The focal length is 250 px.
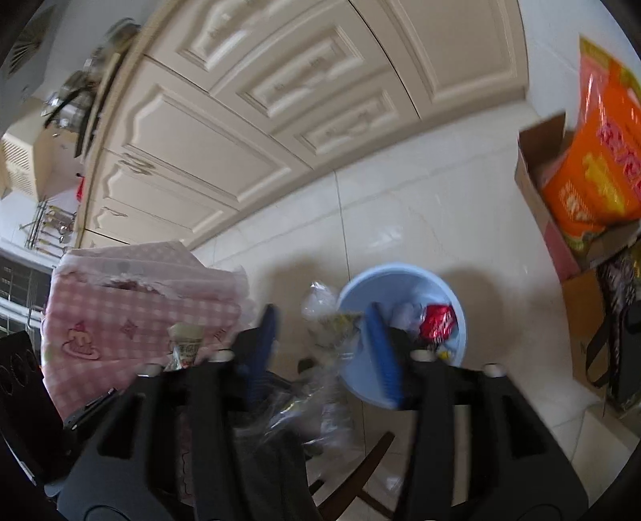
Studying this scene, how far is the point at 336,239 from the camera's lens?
0.825 meters

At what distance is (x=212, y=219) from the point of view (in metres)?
1.104

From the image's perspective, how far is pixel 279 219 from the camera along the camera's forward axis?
39.92 inches

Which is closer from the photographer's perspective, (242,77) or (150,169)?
(242,77)

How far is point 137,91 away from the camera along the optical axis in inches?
16.22

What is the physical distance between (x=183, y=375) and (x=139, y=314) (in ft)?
0.871

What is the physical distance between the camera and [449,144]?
2.182ft

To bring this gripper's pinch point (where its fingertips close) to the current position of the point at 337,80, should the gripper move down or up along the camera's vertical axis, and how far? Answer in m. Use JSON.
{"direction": "up", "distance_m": 0.453}

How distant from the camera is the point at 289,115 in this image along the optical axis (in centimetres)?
61.2

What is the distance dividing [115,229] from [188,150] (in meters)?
0.832

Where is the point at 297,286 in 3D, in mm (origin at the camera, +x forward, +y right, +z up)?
(868, -86, -138)

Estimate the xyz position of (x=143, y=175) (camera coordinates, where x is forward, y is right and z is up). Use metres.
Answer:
(0.718, -0.668, 0.270)

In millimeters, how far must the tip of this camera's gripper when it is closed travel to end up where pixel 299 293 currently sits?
741

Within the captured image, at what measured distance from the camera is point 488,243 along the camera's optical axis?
1.787 feet

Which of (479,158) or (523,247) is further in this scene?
(479,158)

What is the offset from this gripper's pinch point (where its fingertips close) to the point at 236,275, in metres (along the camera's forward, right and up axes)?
(0.294, -0.155, -0.014)

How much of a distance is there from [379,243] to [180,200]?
0.822 metres

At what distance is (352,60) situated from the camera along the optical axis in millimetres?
460

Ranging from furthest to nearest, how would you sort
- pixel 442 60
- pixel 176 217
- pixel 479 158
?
pixel 176 217
pixel 479 158
pixel 442 60

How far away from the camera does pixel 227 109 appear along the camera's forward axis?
21.96 inches

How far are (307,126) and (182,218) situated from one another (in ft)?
2.534

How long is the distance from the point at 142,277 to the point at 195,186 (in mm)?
683

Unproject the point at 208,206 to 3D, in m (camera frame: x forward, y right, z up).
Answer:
(0.994, -0.496, 0.178)

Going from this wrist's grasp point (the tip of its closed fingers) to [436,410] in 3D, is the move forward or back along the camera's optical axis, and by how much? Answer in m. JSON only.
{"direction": "back", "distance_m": 0.078}

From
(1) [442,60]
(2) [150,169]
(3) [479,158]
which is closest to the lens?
(1) [442,60]

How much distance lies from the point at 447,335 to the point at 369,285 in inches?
9.53
